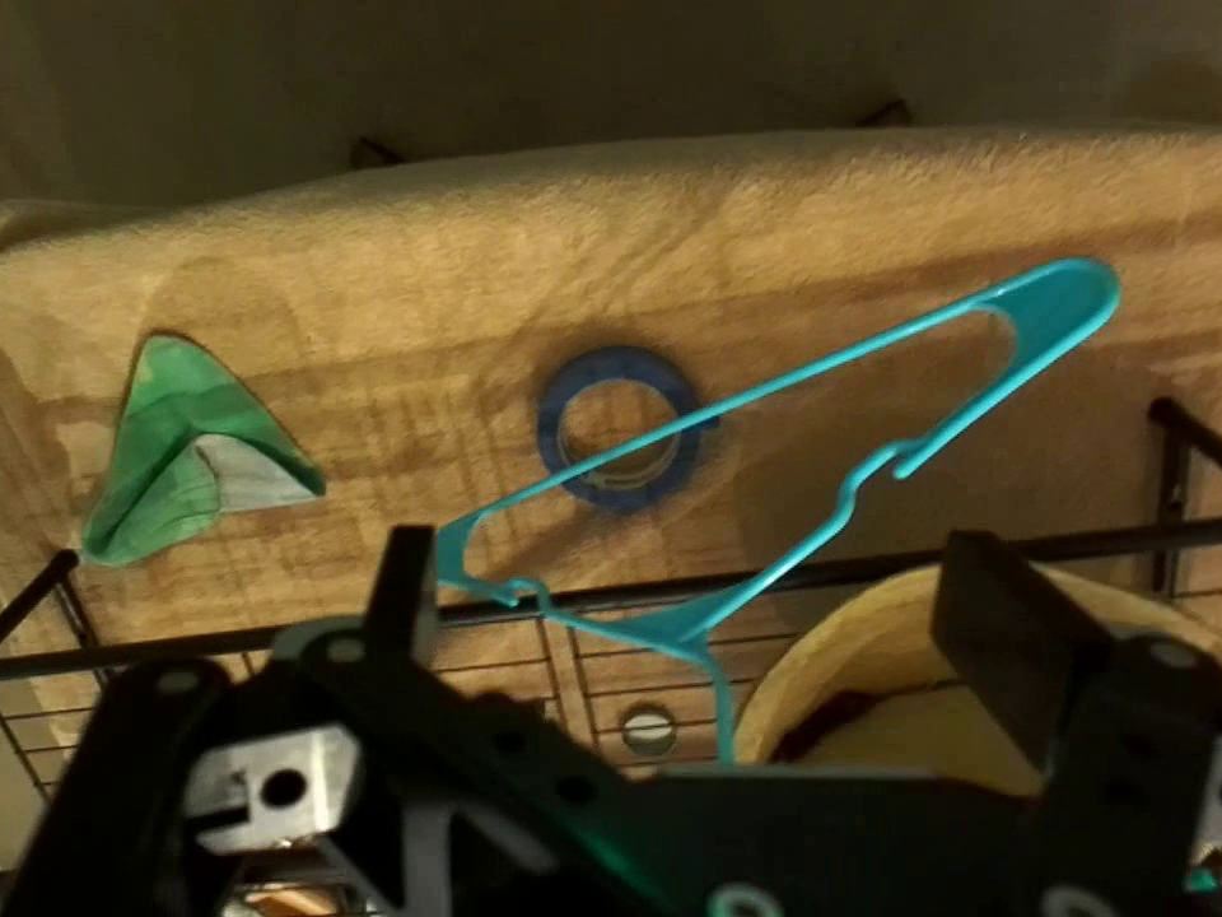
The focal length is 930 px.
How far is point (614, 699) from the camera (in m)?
0.748
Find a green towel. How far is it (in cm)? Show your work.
Location: (208, 460)
Edge pixels: (142, 344), (206, 526)
Apparent span = sqrt((206 - 142)**2 + (526 - 344)**2) = 193 px
Physical span ~ 14.0 cm
Distance from the camera = focal length * physical span / apparent span = 930 * 14.0 / 193 = 67.5 cm
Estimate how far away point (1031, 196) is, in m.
0.548
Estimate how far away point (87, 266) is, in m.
0.620
